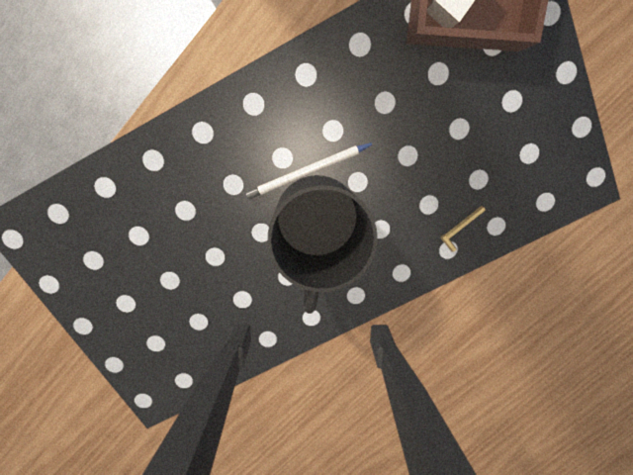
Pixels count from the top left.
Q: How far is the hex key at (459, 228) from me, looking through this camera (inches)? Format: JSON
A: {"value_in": 14.0}
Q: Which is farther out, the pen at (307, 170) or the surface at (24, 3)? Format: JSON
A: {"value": "surface at (24, 3)"}
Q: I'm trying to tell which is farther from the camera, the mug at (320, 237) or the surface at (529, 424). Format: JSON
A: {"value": "surface at (529, 424)"}
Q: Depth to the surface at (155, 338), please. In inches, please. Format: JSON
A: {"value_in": 14.9}
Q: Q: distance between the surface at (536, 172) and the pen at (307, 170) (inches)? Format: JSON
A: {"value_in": 9.3}
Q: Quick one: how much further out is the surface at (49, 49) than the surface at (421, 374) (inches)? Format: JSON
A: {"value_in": 26.0}
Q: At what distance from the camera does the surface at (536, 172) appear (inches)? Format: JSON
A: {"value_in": 13.7}
